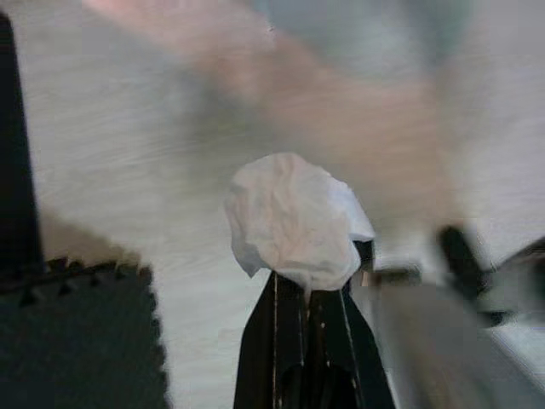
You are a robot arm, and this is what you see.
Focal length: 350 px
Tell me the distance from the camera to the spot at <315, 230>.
Estimated at 8.7 cm.

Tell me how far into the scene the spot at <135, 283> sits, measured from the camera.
About 61.6 cm.

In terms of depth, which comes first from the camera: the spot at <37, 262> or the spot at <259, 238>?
The spot at <259, 238> is closest.

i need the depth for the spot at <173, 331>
64.9 cm or so.

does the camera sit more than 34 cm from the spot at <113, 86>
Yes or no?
yes

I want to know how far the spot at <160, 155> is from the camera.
Depth: 65.6 cm.

